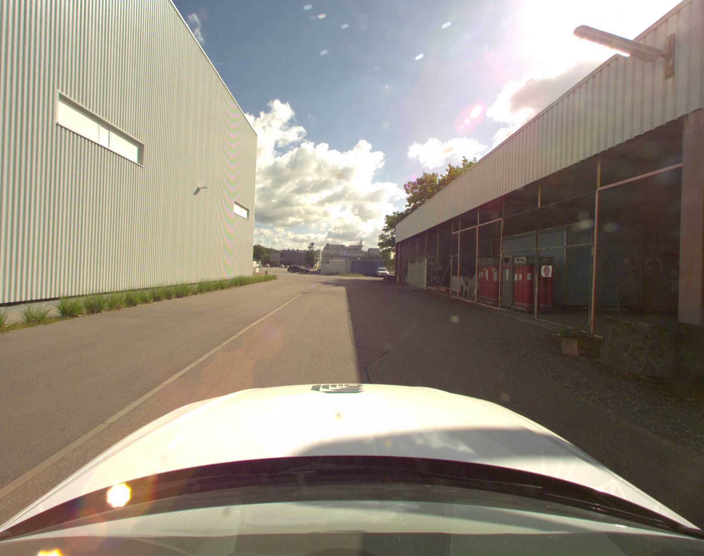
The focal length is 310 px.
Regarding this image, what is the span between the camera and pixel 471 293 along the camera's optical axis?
16.4 m

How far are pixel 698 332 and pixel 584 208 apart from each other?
16.2 metres

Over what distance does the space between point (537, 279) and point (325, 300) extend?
330 inches

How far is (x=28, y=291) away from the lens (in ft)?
28.1

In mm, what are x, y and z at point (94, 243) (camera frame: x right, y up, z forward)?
(-9432, 1243, 10896)

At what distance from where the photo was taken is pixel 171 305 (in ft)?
34.9

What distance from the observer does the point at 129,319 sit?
25.8 feet

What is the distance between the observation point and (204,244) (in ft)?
65.4

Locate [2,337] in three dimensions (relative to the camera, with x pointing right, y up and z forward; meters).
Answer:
(-6.63, -1.11, 5.59)

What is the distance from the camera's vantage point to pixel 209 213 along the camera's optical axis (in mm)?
20508

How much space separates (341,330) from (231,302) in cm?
677

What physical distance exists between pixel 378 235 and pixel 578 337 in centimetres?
3568

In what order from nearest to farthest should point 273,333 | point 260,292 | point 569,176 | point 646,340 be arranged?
1. point 646,340
2. point 273,333
3. point 569,176
4. point 260,292

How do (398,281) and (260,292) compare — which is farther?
(398,281)

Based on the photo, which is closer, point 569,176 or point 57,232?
point 57,232

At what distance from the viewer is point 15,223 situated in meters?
8.07

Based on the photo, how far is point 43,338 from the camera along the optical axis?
565 centimetres

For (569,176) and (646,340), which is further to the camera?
(569,176)

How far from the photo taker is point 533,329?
797cm

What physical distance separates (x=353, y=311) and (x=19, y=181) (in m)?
10.4

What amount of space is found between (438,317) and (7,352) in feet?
31.2

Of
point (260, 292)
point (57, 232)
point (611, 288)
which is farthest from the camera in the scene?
point (260, 292)

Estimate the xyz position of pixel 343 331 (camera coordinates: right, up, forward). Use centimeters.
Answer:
(-22, -123, 749)
